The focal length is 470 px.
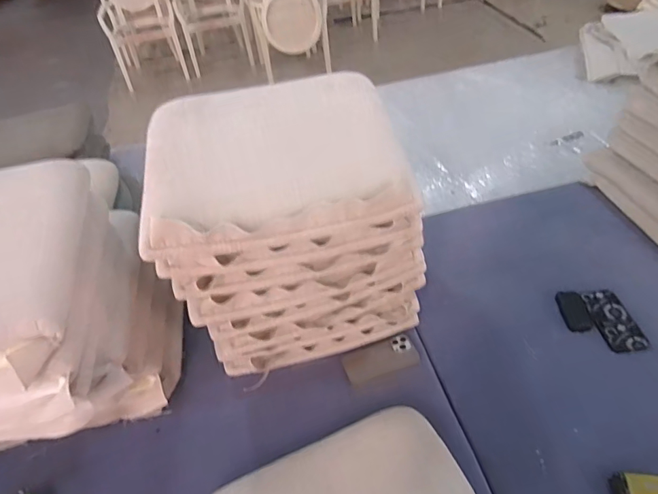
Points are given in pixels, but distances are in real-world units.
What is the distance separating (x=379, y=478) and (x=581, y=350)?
0.58 m

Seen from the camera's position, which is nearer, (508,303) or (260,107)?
(260,107)

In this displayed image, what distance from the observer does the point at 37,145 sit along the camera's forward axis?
1824mm

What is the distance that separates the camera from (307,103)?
0.92 metres

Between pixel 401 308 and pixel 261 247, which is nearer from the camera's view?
pixel 261 247

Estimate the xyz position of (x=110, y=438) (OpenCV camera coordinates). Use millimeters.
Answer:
(-460, 403, 986)

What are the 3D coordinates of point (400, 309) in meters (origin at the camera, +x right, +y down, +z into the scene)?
(0.159, 0.139, 1.048)

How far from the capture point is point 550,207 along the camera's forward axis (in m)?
1.32

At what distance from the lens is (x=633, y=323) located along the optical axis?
3.507 ft

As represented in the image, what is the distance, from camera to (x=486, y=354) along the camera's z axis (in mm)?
1070

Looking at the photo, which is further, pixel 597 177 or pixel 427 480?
pixel 597 177

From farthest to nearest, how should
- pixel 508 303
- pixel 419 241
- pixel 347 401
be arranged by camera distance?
pixel 508 303, pixel 347 401, pixel 419 241

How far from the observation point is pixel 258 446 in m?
0.98

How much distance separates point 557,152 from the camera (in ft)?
6.35

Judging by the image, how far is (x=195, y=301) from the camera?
842 millimetres

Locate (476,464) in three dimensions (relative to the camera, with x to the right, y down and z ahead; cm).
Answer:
(28.0, 41.2, 88.8)

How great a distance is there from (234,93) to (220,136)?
0.14 metres

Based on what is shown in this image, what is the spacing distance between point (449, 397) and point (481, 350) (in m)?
0.15

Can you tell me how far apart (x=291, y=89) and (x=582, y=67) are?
2.17m

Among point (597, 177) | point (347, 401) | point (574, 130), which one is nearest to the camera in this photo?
point (347, 401)

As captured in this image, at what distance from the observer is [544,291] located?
1.24 metres

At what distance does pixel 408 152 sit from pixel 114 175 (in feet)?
4.34

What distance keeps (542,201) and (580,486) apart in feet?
2.50
